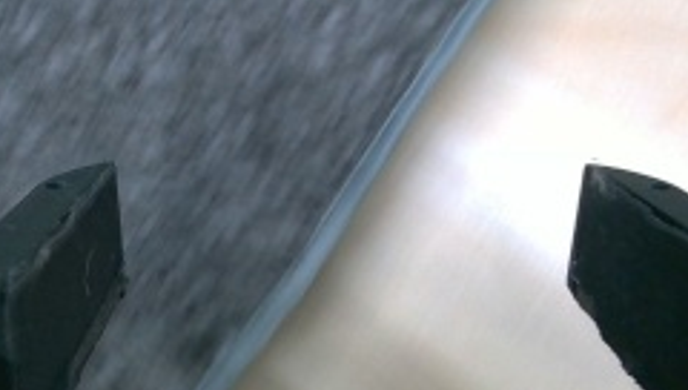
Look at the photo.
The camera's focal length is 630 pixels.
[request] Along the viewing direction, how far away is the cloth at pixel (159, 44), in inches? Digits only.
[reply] 6.4
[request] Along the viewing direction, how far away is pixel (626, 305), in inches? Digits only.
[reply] 3.4
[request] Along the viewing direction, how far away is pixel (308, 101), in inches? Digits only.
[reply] 6.2
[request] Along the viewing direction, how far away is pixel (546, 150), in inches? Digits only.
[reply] 6.2
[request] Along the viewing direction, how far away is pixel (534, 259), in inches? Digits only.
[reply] 5.7
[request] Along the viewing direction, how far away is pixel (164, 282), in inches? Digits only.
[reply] 4.9
